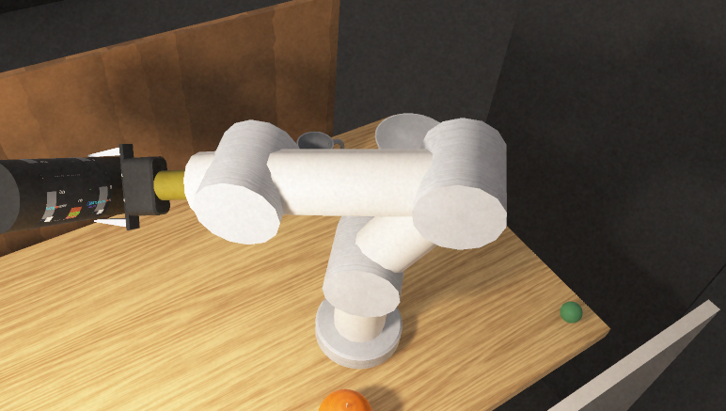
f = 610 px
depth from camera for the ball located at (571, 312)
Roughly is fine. The ball located at (571, 312) sits about 104 cm away.
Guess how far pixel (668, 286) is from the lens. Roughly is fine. 136 cm.
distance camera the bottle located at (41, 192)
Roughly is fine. The depth is 73 cm.
